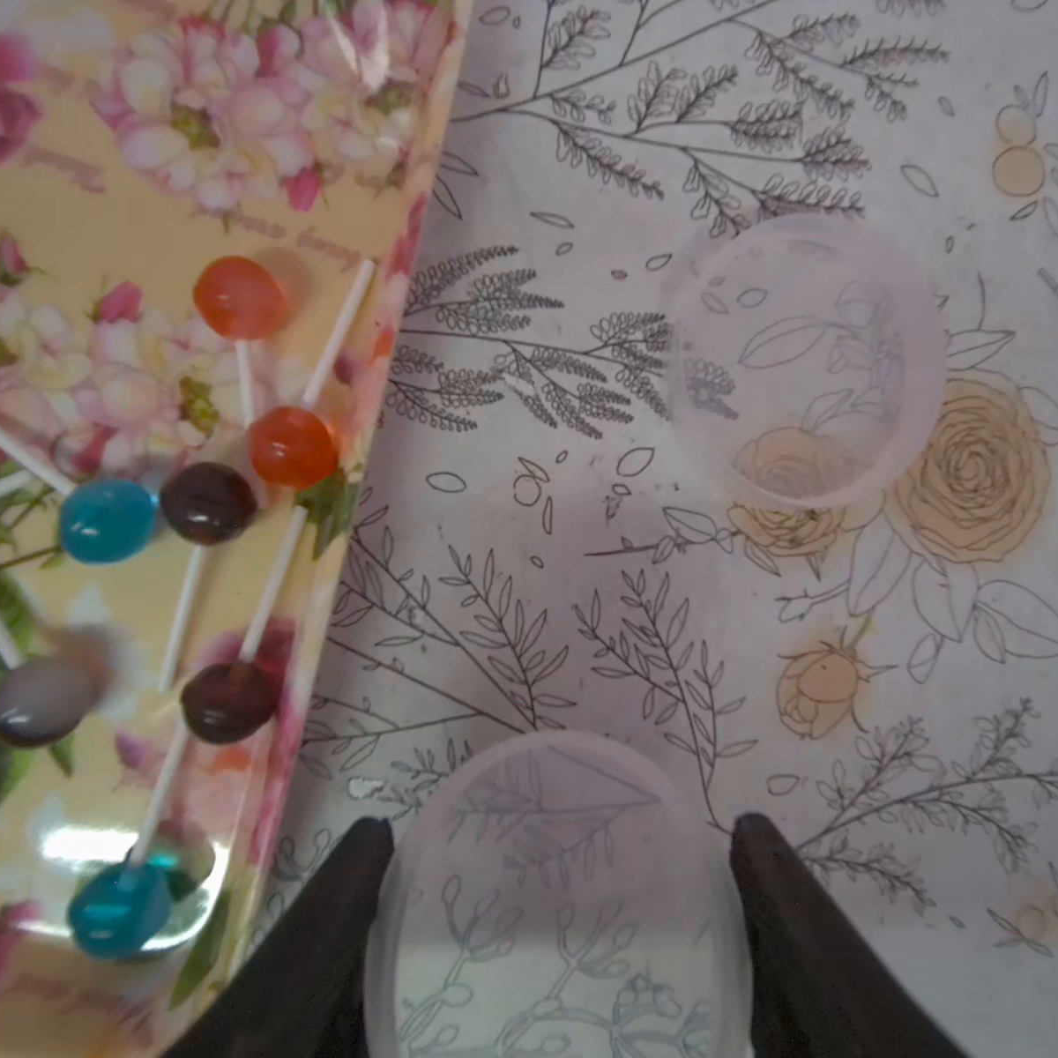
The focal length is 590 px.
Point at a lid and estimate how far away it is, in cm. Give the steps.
Location: (807, 332)
Edge pixels: (670, 368), (944, 354)
Size in pixels = sqrt((944 - 670)^2 + (368 - 354)^2) = 274 px
Physical size ≈ 6.2 cm
Depth = focal length * physical size / size in pixels = 590 * 6.2 / 274 = 13.4 cm
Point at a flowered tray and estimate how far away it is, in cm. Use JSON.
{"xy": [13, 163], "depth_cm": 11.3}
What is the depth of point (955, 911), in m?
0.13
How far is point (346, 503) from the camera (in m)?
0.10
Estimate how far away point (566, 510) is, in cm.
12.4
